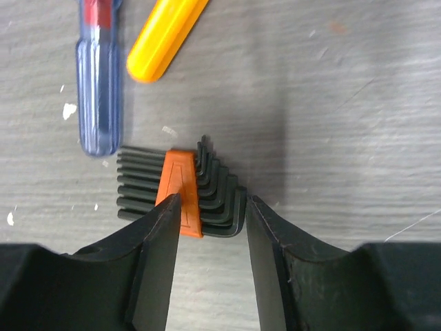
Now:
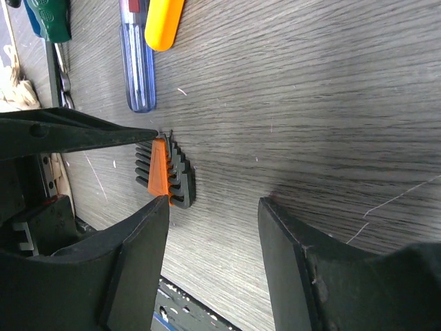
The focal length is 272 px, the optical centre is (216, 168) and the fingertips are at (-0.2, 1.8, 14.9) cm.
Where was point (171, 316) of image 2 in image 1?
out of view
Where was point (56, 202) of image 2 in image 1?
out of view
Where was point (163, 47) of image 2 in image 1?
[151, 77]
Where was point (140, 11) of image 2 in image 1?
[112, 26]
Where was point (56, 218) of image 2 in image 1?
out of view
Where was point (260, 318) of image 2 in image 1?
out of view
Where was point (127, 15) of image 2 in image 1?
[93, 29]
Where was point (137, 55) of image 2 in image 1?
[102, 81]
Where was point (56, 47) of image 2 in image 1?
out of view
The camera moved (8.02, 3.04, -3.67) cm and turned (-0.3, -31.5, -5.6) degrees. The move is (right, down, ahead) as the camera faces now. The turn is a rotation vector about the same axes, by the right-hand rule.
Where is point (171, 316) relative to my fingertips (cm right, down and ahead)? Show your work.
Match in image 1: out of view, so can't triangulate
Depth ≈ 28.8 cm
Right of the camera = (x − centre x) × depth ÷ focal length = (171 − 216) × 28.8 ÷ 272 = -4.8 cm
Down from the camera = (y − centre y) × depth ÷ focal length = (316 − 168) × 28.8 ÷ 272 = 15.7 cm
From the fingertips = (right, down, depth) − fingertips = (-4.8, 15.7, 28.8) − (-0.2, 1.8, 14.9) = (-4.6, 13.9, 13.9) cm
Is that point where the fingertips would close? no
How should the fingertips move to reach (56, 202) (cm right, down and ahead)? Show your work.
Match in image 1: out of view, so can't triangulate
Depth ≈ 20.4 cm
Right of the camera ≈ -12.2 cm
Down from the camera ≈ 2.6 cm
From the fingertips = (right, down, depth) − fingertips = (-12.2, 2.6, 20.4) − (-0.2, 1.8, 14.9) = (-12.0, 0.8, 5.5) cm
Is that point where the fingertips would close? no
